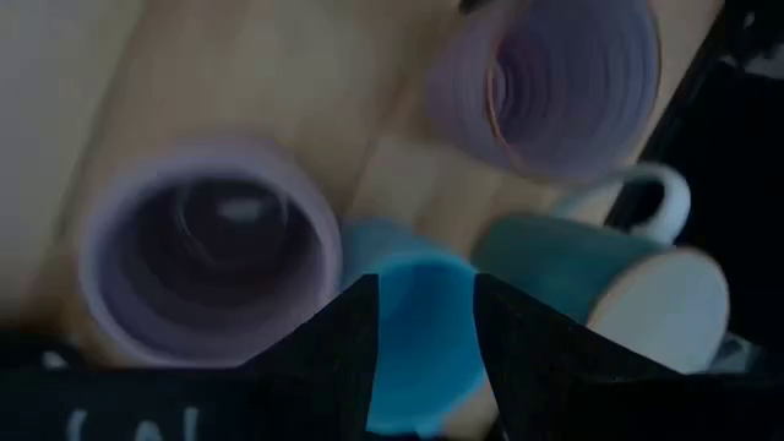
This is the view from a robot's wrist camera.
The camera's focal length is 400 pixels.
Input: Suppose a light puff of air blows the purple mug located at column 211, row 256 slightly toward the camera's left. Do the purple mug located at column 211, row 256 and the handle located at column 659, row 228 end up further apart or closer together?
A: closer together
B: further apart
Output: B
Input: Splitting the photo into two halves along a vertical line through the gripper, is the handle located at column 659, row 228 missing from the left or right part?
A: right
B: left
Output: B
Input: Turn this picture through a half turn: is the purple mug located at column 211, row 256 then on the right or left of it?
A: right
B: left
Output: A
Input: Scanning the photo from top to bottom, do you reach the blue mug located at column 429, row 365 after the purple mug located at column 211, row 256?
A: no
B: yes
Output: B
